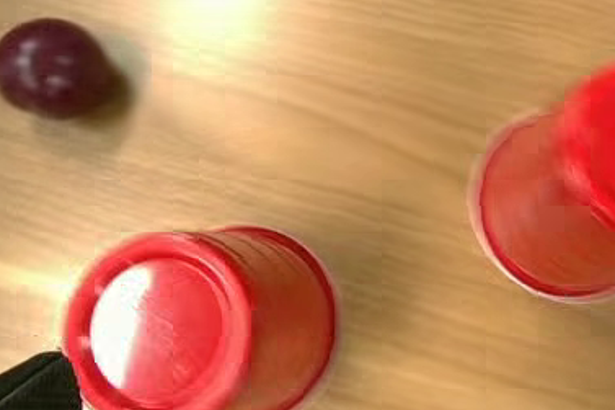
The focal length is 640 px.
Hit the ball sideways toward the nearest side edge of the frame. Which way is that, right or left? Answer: Left
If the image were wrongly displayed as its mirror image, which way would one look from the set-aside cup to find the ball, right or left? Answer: Right
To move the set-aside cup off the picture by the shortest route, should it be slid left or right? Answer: Left
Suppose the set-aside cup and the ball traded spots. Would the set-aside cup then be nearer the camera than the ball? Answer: No
